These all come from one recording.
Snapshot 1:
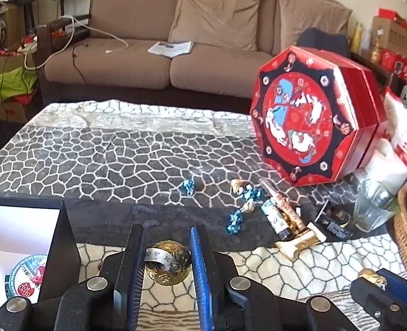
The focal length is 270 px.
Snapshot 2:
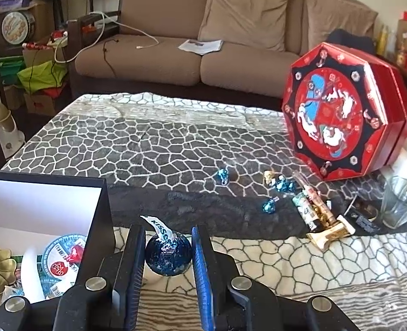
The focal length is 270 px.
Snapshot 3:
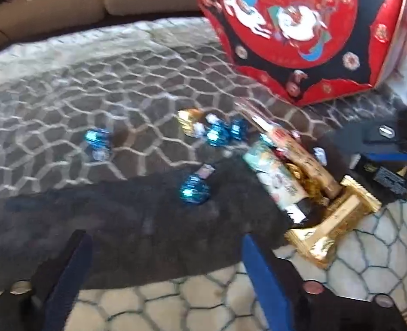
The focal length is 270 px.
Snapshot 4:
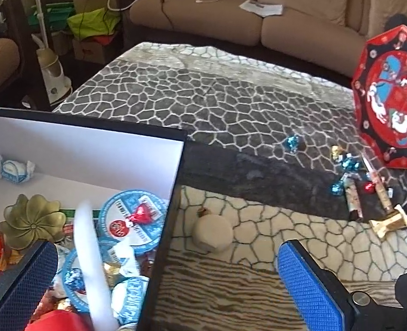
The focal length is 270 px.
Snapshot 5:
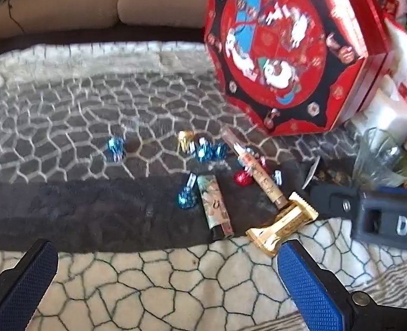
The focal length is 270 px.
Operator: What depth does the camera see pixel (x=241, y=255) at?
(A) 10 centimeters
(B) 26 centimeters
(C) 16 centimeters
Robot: (B) 26 centimeters
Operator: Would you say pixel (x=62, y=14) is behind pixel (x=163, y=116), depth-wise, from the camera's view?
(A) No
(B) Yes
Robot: (B) Yes
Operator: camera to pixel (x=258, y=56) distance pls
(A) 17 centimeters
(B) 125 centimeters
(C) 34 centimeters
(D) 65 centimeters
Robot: (C) 34 centimeters
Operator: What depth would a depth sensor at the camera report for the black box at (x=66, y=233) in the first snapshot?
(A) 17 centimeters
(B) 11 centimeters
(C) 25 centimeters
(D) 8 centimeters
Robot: (C) 25 centimeters
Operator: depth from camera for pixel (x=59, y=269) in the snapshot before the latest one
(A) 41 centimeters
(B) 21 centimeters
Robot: (B) 21 centimeters
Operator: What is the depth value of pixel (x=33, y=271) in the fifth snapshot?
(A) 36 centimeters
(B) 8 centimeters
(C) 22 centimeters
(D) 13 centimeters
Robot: (B) 8 centimeters
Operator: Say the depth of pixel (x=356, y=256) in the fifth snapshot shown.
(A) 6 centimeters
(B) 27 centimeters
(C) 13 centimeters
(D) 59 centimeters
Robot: (B) 27 centimeters
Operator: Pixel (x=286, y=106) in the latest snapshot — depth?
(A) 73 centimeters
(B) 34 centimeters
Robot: (B) 34 centimeters
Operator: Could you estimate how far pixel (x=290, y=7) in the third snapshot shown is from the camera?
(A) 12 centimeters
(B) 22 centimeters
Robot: (B) 22 centimeters
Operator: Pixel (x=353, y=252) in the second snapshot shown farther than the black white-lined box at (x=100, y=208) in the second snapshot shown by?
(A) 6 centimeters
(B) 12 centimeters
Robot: (B) 12 centimeters
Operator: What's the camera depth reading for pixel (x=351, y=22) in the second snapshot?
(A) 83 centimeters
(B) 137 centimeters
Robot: (B) 137 centimeters
